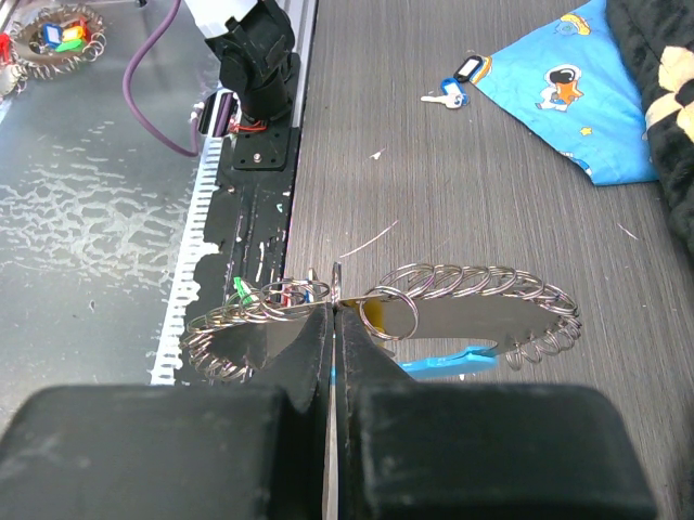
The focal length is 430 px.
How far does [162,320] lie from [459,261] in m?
0.34

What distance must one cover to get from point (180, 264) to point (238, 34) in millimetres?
260

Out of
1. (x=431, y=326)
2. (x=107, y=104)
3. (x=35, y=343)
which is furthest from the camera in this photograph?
(x=107, y=104)

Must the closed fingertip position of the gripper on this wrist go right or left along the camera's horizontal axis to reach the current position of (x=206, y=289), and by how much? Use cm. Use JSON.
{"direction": "left", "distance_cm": 15.1}

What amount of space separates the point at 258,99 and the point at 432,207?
0.813ft

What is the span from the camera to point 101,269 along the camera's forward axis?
1.681ft

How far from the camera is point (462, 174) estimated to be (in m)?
0.51

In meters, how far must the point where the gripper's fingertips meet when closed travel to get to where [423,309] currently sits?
0.03

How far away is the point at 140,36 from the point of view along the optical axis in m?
0.68

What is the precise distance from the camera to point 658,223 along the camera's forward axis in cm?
45.3

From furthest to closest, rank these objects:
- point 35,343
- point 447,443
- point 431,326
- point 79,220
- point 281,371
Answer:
point 79,220, point 35,343, point 431,326, point 281,371, point 447,443

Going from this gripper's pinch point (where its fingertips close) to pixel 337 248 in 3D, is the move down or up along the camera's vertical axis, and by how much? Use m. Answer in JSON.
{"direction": "up", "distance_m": 0.036}

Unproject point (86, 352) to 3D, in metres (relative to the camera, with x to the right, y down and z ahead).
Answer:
(-0.285, 0.098, 0.473)

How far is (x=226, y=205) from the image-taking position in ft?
1.73

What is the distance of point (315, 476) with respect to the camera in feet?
0.21

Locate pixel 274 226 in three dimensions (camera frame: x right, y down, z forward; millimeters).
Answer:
(-79, -45, 509)

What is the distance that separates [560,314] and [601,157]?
39.4 cm

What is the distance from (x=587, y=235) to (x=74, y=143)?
67.6 centimetres

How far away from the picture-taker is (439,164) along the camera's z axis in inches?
20.36

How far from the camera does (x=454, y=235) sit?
0.48 meters

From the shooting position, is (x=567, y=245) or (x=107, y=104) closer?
(x=567, y=245)

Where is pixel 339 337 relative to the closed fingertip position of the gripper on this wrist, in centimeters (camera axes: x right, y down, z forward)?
(0.2, 0.1, -3.6)

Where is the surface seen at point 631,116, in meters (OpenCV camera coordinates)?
(0.340, -0.174, 0.493)

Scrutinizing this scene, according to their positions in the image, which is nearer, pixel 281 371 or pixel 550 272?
pixel 281 371

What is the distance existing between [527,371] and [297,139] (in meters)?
0.39

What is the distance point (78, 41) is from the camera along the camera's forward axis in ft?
2.20
